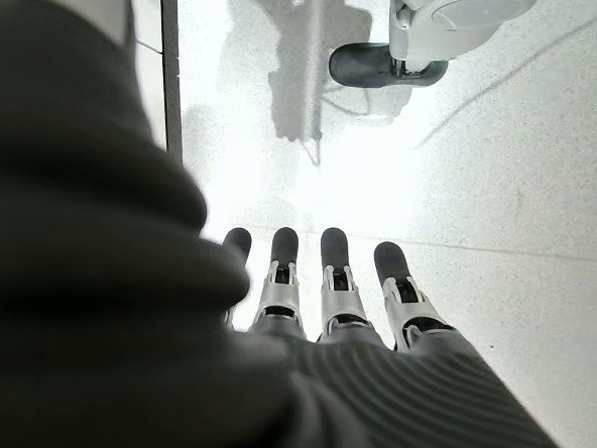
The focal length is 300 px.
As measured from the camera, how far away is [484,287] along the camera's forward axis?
1.847ft

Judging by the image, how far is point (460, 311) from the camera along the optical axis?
57.8cm

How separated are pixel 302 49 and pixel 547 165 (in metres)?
0.448

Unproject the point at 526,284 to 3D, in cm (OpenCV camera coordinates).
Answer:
(40.3, 10.7, 55.3)

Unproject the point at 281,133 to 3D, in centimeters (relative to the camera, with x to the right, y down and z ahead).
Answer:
(-3.1, -17.0, 56.7)

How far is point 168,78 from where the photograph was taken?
0.508 metres

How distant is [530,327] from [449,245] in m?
0.214

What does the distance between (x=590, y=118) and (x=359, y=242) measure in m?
0.403

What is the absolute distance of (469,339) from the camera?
58.3 cm

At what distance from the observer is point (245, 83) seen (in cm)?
55.3

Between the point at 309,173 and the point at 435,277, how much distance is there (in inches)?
12.05

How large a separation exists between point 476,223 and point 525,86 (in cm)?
22.4

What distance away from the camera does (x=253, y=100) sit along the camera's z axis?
559 millimetres

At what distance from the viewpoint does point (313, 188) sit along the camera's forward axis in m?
0.583

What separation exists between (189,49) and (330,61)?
10.10 inches

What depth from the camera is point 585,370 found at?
573 millimetres

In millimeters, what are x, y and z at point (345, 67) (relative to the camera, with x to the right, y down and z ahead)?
(77, -258, 507)

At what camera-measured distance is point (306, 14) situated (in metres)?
0.519
